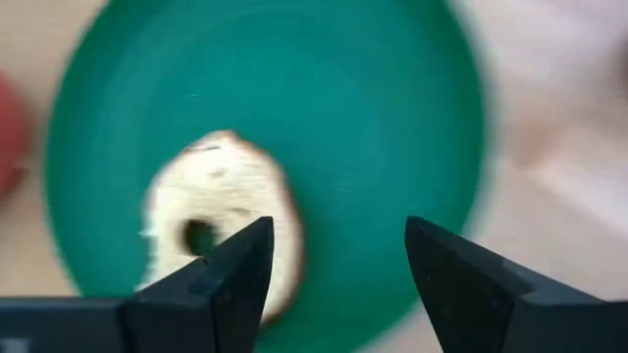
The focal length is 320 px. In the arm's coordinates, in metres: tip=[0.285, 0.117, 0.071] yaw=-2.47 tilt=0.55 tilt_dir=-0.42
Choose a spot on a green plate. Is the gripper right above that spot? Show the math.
Green plate: at (337, 78)
Going straight down, the gripper lands at: (365, 223)
Offset right in the image ≈ -0.016 m
Offset up in the image ≈ 0.088 m
Image right, in the arm's axes = (cos(yaw), sin(yaw)) = (cos(-2.47), sin(-2.47)) = (-0.783, -0.622)
Image up, in the arm's axes = (-sin(yaw), cos(yaw)) = (0.622, -0.783)
Move = offset right × image right + offset up × image up = -0.016 × (-0.783, -0.622) + 0.088 × (0.622, -0.783) = (0.067, -0.059) m
New position = tip + move = (0.285, 0.117) + (0.067, -0.059) = (0.352, 0.058) m
Length of the move = √(0.067² + (-0.059)²) = 0.089 m
Lined up (within 0.02 m)? 0.089 ≥ 0.02, so no
